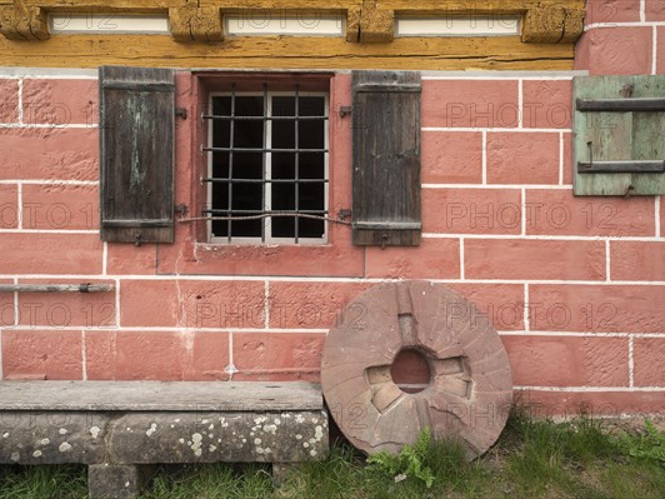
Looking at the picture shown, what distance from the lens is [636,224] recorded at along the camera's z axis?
10.0 ft

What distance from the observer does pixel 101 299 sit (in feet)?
9.73

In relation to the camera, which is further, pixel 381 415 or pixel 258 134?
pixel 258 134

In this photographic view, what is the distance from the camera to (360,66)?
10.0 ft

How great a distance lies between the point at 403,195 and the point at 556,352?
4.67 ft

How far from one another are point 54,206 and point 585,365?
11.8ft

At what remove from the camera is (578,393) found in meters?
3.06

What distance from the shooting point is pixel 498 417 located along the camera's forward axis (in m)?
2.75

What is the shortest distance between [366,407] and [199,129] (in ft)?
6.77

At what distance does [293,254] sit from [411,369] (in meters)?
1.06

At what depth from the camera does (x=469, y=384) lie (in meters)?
2.80

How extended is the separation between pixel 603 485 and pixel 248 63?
326 cm

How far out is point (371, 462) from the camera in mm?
2604

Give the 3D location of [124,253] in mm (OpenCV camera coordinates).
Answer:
(-1354, 24, 2970)

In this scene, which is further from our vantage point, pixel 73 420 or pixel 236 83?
pixel 236 83

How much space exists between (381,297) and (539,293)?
106cm

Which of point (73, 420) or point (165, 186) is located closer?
point (73, 420)

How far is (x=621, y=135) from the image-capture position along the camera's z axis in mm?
2996

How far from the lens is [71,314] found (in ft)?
9.74

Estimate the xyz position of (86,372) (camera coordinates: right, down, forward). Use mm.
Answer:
(-1602, 798, 2972)

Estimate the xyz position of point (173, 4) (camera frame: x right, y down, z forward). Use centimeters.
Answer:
(-103, -158, 295)
